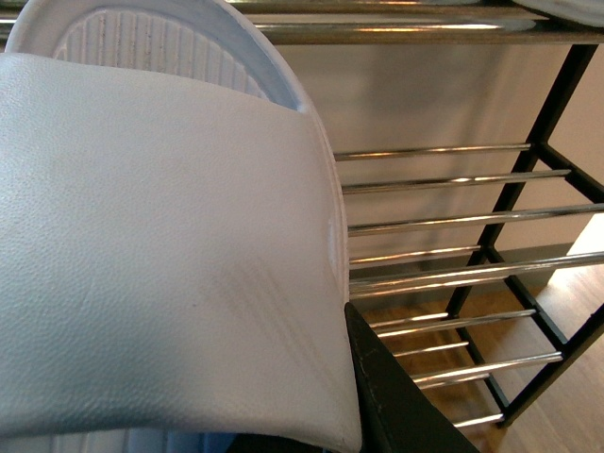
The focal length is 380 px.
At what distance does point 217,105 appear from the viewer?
0.08 m

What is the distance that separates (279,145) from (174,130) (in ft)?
0.07

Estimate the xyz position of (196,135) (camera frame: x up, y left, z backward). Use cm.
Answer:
(1.8, 2.0, -7.1)

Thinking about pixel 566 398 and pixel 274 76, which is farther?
pixel 566 398

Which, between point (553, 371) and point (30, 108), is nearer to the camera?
point (30, 108)

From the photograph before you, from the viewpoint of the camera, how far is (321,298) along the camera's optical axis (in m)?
0.07

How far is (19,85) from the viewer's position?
0.07 meters

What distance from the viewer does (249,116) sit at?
0.268 feet

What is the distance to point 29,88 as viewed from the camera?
0.226 ft

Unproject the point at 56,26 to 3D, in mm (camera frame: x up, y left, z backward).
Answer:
(55, 66, -100)

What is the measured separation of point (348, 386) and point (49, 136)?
68 mm

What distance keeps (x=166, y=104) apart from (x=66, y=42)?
0.06 meters

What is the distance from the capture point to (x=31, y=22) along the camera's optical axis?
9.6cm

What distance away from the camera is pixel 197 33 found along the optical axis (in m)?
0.11

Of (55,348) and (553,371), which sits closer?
(55,348)

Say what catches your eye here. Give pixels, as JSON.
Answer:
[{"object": "shoe rack", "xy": [444, 217]}]

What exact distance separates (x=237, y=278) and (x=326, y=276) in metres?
0.02

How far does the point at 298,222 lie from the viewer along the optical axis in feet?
0.24
